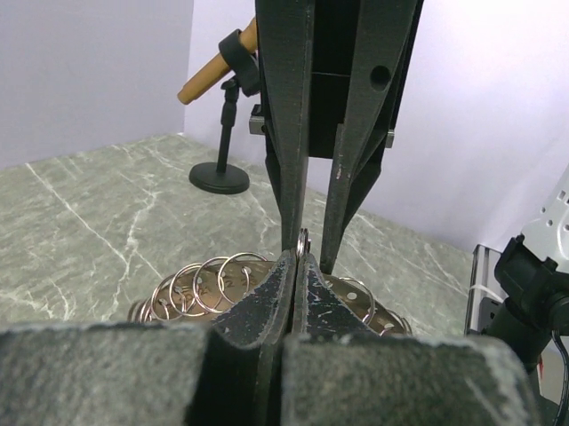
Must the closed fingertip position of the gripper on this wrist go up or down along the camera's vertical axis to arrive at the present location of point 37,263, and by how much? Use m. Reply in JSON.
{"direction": "down", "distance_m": 0.038}

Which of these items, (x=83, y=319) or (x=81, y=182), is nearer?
(x=83, y=319)

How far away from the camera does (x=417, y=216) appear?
74.3 cm

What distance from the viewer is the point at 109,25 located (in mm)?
679

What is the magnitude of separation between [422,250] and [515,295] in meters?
0.257

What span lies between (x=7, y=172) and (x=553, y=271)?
0.738 meters

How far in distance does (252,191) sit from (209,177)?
8.2 cm

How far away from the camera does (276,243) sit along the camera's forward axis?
58.3 centimetres

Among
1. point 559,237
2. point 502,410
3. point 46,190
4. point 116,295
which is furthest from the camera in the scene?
point 46,190

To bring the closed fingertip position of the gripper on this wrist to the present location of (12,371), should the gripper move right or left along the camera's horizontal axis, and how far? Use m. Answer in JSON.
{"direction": "left", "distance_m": 0.029}

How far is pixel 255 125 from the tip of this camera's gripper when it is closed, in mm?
96

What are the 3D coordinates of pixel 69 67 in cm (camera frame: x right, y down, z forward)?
(-34.7, -23.6, 65.0)

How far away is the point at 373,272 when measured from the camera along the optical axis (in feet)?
1.841

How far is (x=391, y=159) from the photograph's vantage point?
0.725 m

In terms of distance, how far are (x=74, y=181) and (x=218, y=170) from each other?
23.1 centimetres

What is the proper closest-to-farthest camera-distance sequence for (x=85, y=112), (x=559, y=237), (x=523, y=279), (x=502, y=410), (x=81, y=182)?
(x=502, y=410), (x=559, y=237), (x=523, y=279), (x=81, y=182), (x=85, y=112)

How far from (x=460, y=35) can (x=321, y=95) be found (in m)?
0.552

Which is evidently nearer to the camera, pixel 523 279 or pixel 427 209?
pixel 523 279

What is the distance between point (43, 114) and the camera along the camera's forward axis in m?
0.645

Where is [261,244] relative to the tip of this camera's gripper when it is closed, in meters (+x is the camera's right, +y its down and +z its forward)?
(-0.038, 0.028, 0.423)

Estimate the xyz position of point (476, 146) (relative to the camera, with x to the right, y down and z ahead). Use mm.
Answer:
(339, -117, 649)

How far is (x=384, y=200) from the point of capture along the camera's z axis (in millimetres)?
762

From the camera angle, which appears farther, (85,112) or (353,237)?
(85,112)

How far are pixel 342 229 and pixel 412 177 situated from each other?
610 millimetres

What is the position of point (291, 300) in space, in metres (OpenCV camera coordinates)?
(0.002, 0.022, 0.099)

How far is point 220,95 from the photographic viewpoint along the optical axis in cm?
86.2

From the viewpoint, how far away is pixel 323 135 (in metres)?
0.202
